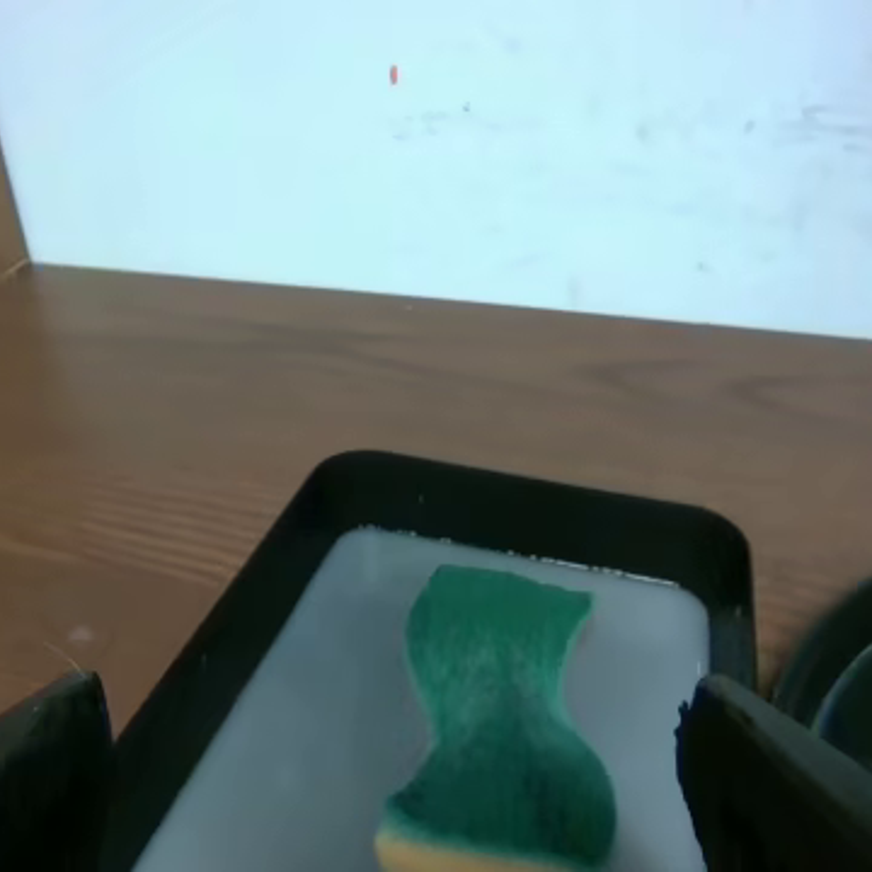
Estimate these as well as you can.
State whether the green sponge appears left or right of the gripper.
right
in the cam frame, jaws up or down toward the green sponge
down
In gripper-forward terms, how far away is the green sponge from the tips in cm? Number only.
8.8
